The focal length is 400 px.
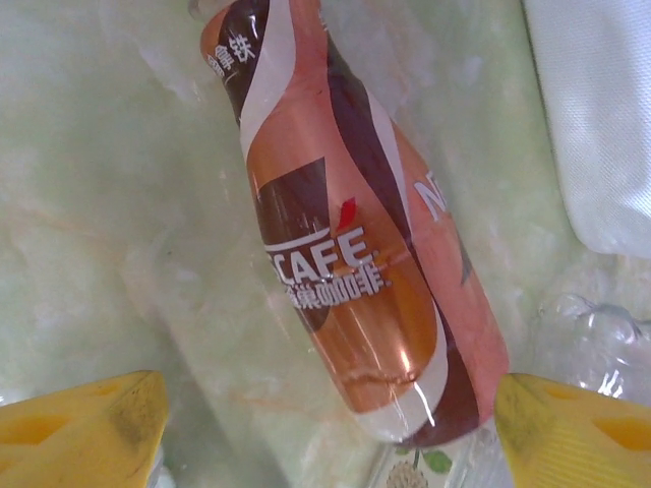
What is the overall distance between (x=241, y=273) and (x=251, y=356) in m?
0.033

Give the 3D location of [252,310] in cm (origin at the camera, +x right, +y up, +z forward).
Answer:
(-2.7, -2.5, 15.0)

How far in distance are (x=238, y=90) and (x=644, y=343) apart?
0.205m

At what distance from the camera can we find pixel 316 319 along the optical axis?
0.115 meters

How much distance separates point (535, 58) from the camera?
0.185 metres

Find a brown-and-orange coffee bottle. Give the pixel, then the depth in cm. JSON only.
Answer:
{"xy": [345, 254], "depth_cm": 10.4}

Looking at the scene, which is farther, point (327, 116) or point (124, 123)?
point (124, 123)

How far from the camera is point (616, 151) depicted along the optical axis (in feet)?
0.570

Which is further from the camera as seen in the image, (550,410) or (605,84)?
(605,84)

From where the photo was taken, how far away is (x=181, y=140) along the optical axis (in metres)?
0.131

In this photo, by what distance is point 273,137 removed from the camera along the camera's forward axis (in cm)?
10.6

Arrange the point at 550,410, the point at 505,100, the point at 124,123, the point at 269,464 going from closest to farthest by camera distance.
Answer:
the point at 550,410
the point at 124,123
the point at 269,464
the point at 505,100

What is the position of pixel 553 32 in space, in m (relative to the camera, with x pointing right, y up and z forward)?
(0.099, 0.092, 0.171)

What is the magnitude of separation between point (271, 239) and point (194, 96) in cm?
5.7

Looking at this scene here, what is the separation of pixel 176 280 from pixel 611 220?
202 millimetres

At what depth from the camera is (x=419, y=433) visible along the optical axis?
0.379 ft

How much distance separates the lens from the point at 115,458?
0.074m

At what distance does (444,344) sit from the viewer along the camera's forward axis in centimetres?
10.9
